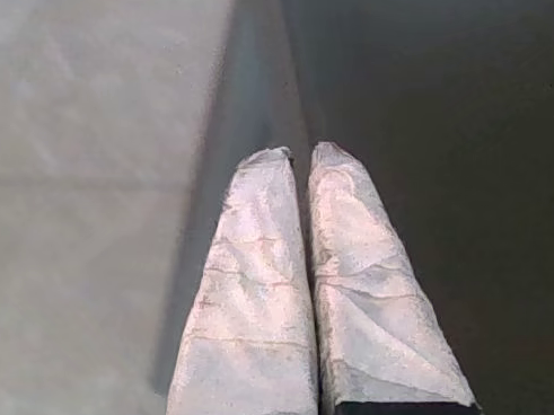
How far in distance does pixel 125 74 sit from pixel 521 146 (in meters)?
0.92

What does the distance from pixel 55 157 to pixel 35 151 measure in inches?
1.15

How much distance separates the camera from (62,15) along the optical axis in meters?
1.18

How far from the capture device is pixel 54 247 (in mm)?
878

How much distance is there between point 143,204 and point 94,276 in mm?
128

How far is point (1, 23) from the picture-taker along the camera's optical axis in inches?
44.97

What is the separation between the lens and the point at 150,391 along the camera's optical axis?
77.5 cm

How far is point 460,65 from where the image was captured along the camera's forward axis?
276 millimetres

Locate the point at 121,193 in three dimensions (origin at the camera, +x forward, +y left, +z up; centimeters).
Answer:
(94.7, 20.4, 1.8)

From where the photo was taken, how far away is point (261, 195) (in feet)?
0.40

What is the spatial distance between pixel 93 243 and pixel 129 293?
0.09 metres

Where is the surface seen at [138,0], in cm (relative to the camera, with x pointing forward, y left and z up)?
(123.0, 23.6, 35.0)

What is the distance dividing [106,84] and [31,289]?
374 mm

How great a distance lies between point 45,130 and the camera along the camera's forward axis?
100.4 centimetres

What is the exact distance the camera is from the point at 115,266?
0.87 meters

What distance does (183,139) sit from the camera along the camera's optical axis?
3.385 feet

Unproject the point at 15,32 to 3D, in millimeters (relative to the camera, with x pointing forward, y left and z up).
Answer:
(1131, 413, 276)
